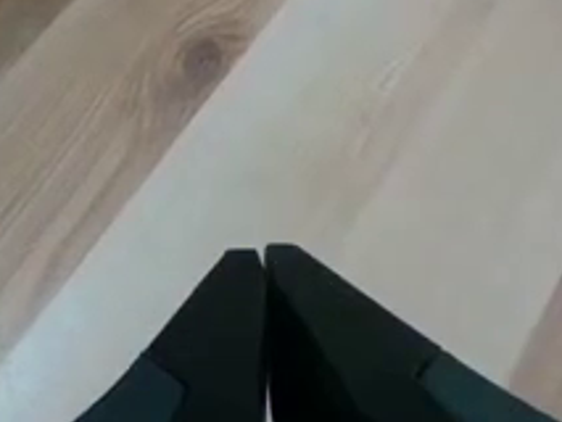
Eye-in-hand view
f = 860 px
Q: Okay, point (48,270) versus point (193,404): which one's closer to the camera?
A: point (193,404)
Q: Would you say point (331,228) lies more than 33 centimeters from where the camera is?
A: no
Q: Depth of point (465,159) from the viewer? Use centimetres.
A: approx. 20.2 centimeters
